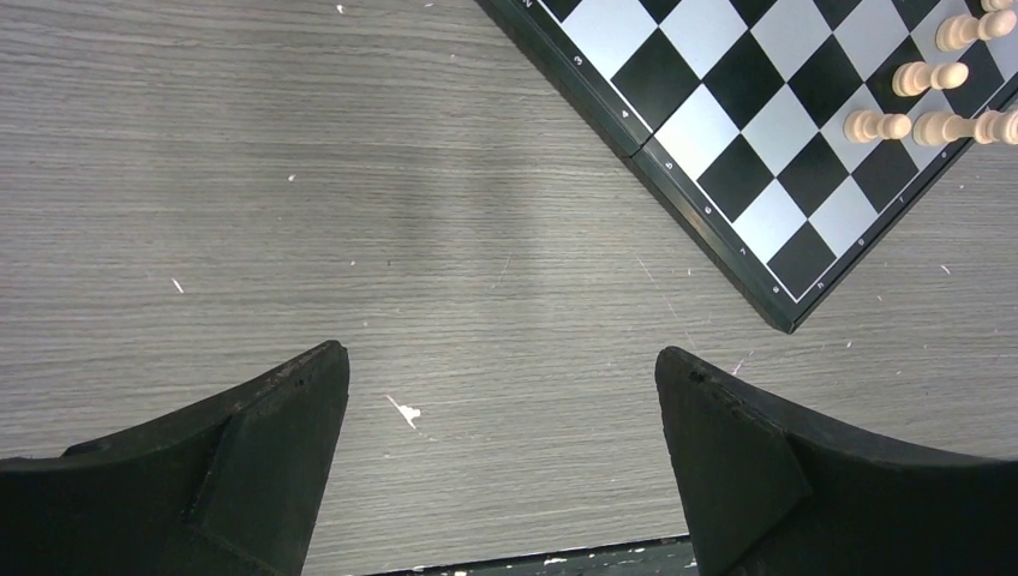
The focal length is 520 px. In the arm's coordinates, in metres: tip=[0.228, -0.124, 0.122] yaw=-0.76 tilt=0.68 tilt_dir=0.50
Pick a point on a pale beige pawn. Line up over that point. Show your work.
Pale beige pawn: at (921, 77)
Spot straight below the gripper: (449, 278)
Error right in the picture ≈ 0.227 m
Error up in the picture ≈ 0.095 m
Picture right, in the arm's axes = (cos(yaw), sin(yaw)) = (cos(-0.76), sin(-0.76)) = (0.725, -0.689)
Picture up, in the arm's axes = (-sin(yaw), cos(yaw)) = (0.689, 0.725)
Move = error right * picture right + error up * picture up = 0.227 * (0.725, -0.689) + 0.095 * (0.689, 0.725) = (0.230, -0.088) m
New position = tip + move = (0.228, -0.124) + (0.230, -0.088) = (0.458, -0.212) m
Length of the move = sqrt(0.230^2 + (-0.088)^2) = 0.246 m
Lined up before moving (within 0.02 m)? 0.246 >= 0.02, so no
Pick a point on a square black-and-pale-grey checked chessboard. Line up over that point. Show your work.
Square black-and-pale-grey checked chessboard: at (719, 84)
Spot straight below the gripper: (449, 278)
Error right in the picture ≈ 0.124 m
Error up in the picture ≈ 0.090 m
Picture right, in the arm's axes = (cos(yaw), sin(yaw)) = (cos(-0.76), sin(-0.76)) = (0.725, -0.689)
Picture up, in the arm's axes = (-sin(yaw), cos(yaw)) = (0.689, 0.725)
Move = error right * picture right + error up * picture up = 0.124 * (0.725, -0.689) + 0.090 * (0.689, 0.725) = (0.152, -0.020) m
New position = tip + move = (0.228, -0.124) + (0.152, -0.020) = (0.380, -0.144) m
Length of the move = sqrt(0.152^2 + (-0.020)^2) = 0.153 m
Lined up before moving (within 0.02 m)? 0.153 >= 0.02, so no
